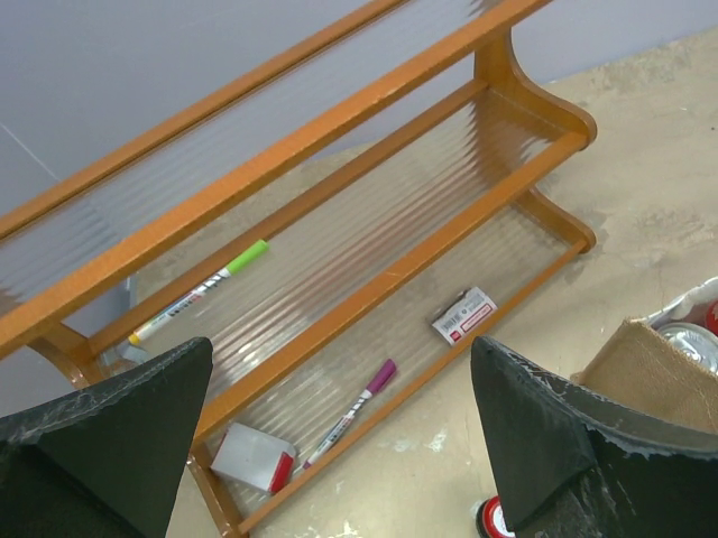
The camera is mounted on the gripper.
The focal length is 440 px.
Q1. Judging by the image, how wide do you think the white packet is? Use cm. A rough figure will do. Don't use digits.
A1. three centimetres

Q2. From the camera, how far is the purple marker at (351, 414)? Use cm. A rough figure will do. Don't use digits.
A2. forty-five centimetres

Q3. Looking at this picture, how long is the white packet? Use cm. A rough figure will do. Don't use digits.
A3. seven centimetres

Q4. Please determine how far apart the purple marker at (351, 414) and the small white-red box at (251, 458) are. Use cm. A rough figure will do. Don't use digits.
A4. eleven centimetres

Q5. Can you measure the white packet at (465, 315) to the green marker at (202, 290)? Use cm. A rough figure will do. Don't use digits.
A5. twenty-seven centimetres

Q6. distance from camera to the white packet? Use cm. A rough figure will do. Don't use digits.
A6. forty-eight centimetres

